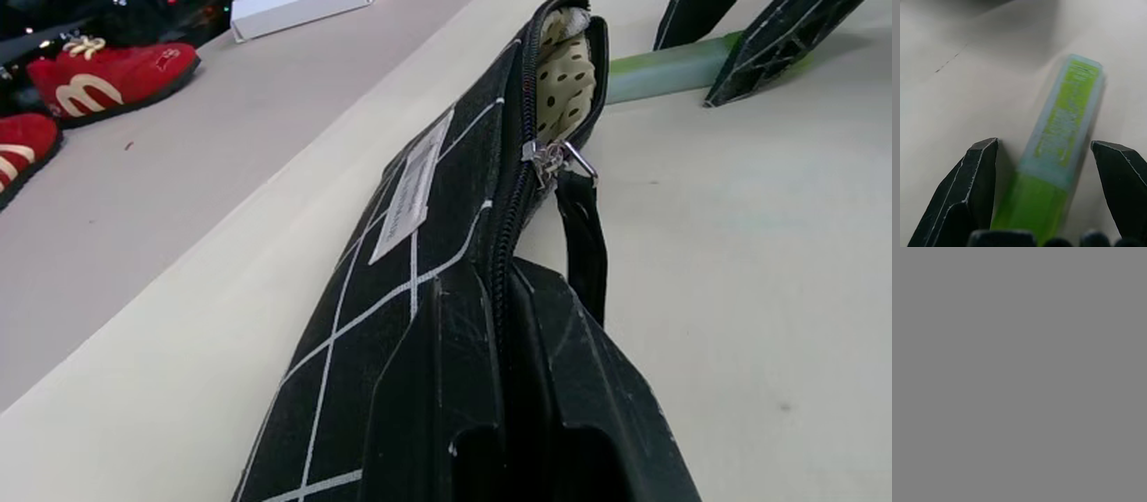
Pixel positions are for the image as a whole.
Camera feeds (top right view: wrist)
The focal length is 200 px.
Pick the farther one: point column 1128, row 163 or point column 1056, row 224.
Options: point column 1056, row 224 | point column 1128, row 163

point column 1056, row 224

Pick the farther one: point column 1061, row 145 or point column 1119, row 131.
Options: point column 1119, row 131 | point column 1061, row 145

point column 1119, row 131

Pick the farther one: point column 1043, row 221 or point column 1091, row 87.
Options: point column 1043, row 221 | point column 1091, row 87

point column 1091, row 87

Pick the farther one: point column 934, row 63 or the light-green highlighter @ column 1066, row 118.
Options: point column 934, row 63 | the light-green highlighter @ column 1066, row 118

point column 934, row 63

